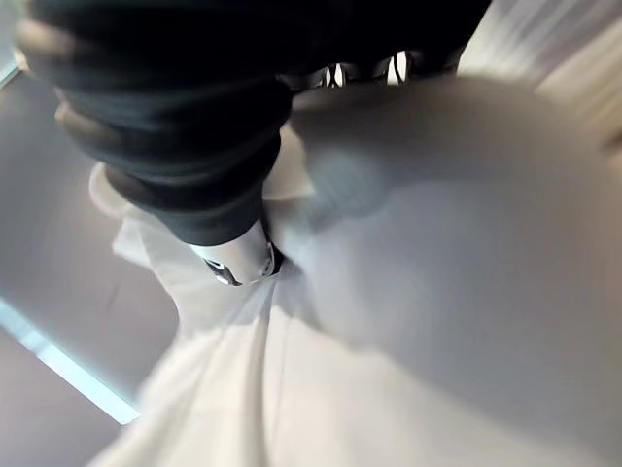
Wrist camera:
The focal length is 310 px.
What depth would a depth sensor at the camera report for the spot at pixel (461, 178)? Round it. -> 0.13 meters
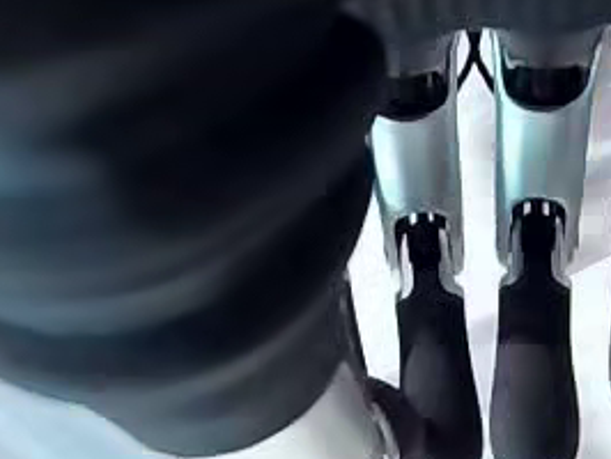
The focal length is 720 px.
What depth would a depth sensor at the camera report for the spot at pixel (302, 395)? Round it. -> 0.10 meters
